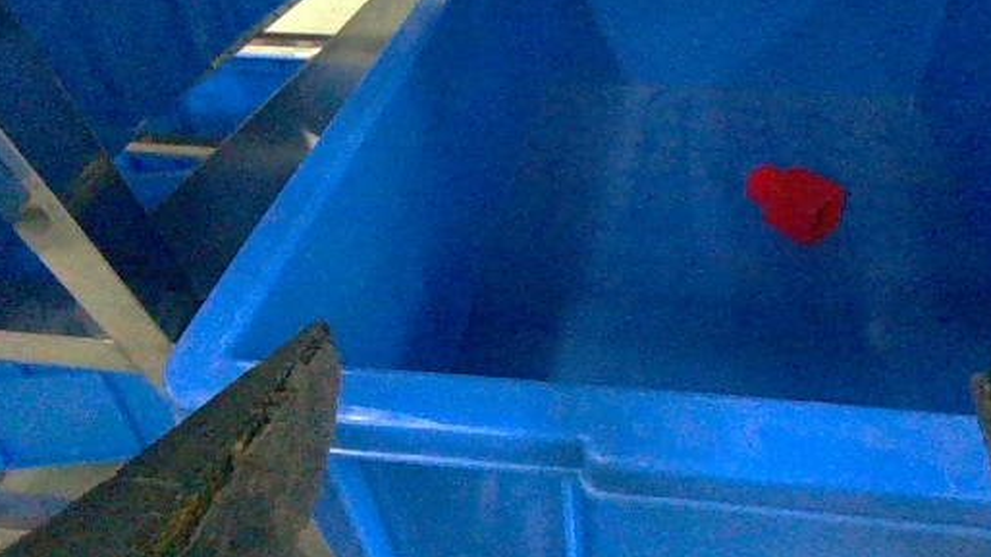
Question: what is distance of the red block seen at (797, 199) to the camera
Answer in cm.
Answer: About 48 cm from the camera.

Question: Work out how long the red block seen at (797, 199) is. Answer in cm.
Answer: Estimated 6 cm.

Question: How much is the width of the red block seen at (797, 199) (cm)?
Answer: That'd be about 5 cm.

